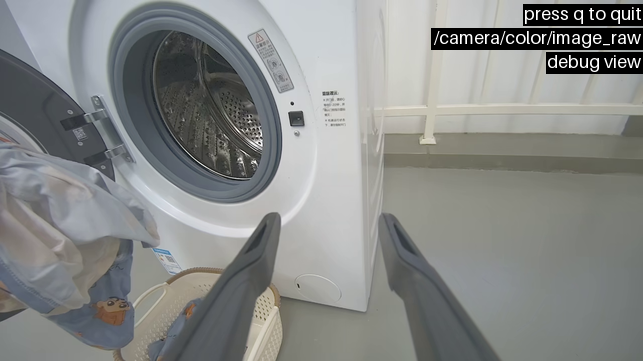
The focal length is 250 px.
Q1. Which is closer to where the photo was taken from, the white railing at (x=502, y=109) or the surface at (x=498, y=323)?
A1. the surface at (x=498, y=323)

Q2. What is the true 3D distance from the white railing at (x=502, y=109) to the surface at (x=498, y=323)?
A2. 32 in

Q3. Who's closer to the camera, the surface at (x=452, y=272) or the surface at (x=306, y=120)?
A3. the surface at (x=306, y=120)

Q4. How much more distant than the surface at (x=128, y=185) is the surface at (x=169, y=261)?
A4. 5 in

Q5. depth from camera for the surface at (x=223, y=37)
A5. 12 in

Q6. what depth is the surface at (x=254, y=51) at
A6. 12 in

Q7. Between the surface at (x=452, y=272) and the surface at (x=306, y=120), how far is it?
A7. 21 in

